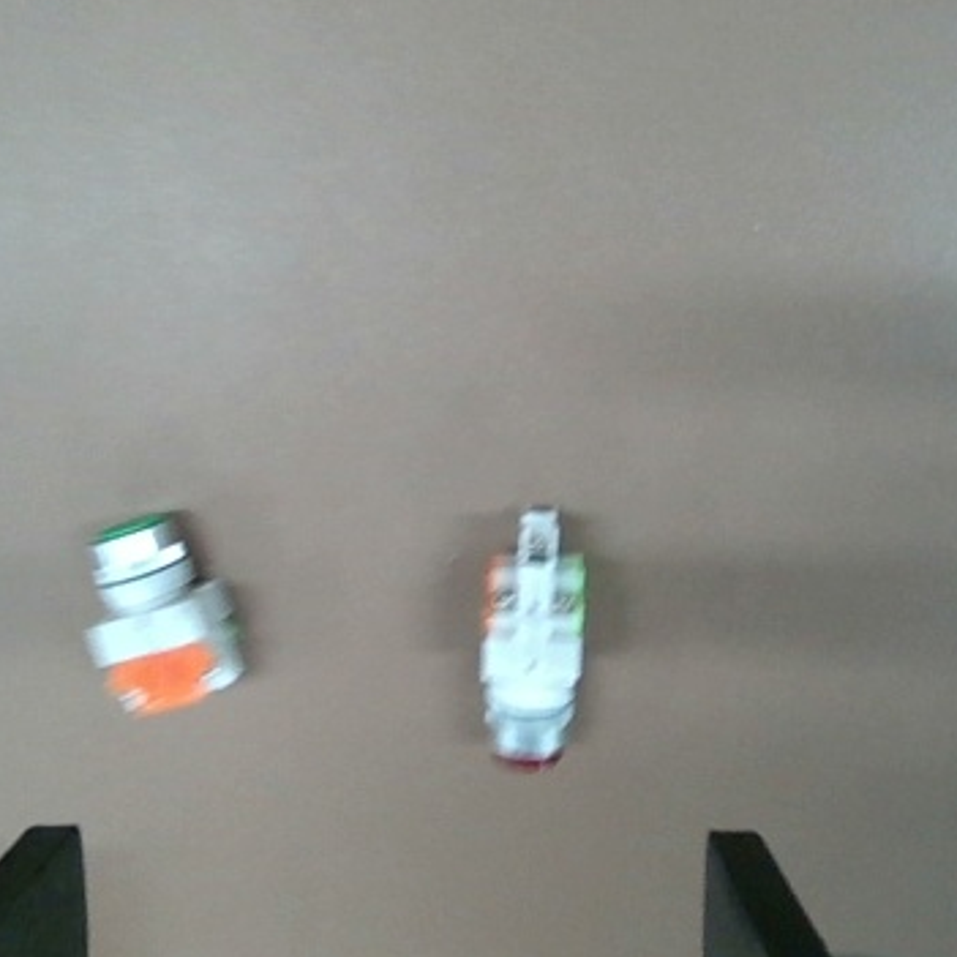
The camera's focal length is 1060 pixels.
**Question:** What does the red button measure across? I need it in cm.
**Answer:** For the red button, the width is 3.1 cm.

